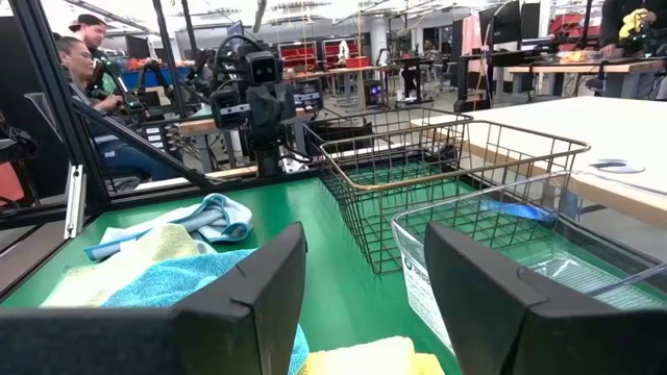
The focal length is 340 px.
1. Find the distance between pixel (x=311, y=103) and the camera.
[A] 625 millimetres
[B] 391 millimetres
[A]
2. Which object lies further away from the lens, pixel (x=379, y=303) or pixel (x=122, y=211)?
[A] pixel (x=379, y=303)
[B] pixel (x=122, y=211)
[B]
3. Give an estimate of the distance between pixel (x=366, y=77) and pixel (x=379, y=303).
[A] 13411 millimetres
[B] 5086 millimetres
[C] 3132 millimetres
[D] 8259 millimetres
[B]
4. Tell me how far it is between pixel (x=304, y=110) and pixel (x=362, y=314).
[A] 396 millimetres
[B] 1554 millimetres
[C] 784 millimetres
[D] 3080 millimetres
[A]
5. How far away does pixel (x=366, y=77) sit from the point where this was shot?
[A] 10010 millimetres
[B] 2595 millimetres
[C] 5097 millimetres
[C]
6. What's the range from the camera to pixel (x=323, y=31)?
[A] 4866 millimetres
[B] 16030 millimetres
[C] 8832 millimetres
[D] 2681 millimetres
[A]
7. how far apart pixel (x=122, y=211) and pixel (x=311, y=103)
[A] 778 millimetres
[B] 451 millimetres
[B]
